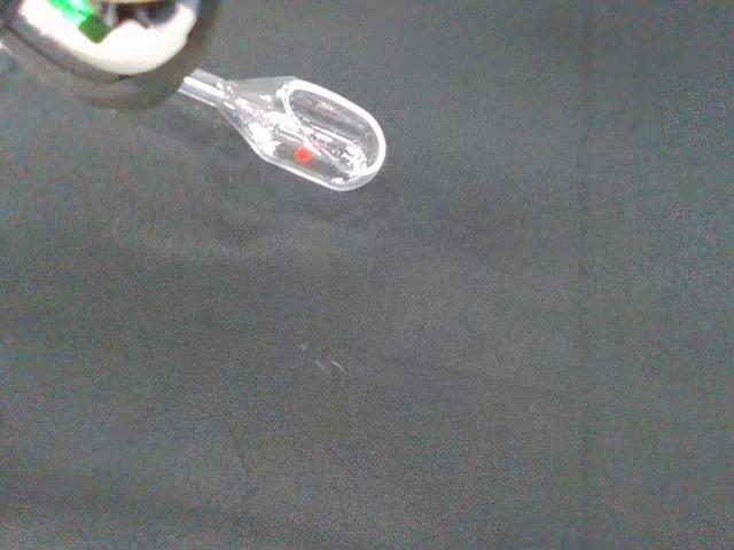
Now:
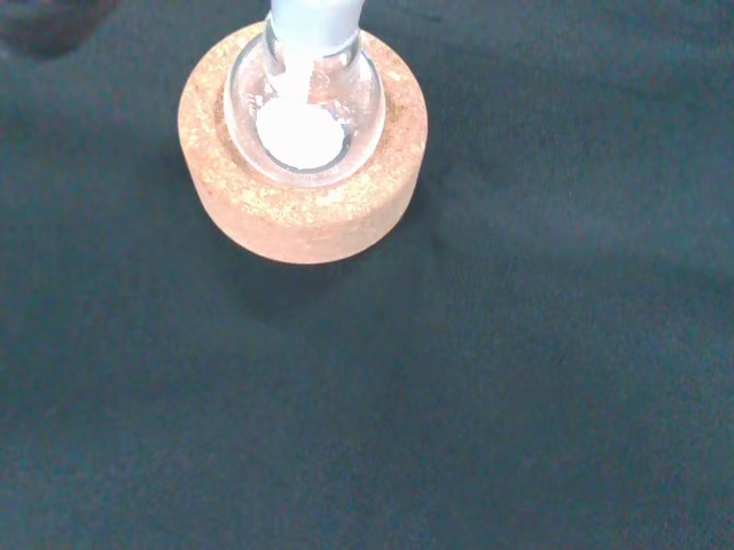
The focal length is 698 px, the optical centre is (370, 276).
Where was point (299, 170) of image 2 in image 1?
out of view
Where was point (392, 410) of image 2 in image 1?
out of view
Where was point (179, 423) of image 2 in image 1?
out of view
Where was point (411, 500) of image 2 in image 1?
out of view
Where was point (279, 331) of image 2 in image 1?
out of view
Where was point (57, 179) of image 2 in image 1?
out of view
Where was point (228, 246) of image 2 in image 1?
out of view
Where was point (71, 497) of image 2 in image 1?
out of view
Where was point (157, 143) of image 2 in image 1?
out of view
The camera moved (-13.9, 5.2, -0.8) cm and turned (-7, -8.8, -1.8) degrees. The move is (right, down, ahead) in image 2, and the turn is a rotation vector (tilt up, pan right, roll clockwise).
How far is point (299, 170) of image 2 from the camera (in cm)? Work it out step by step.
Same point in image 1: out of view, so can't triangulate
Estimated depth ≈ 20.8 cm
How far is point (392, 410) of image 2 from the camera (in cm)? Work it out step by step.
Same point in image 1: out of view, so can't triangulate
Estimated depth ≈ 21.8 cm
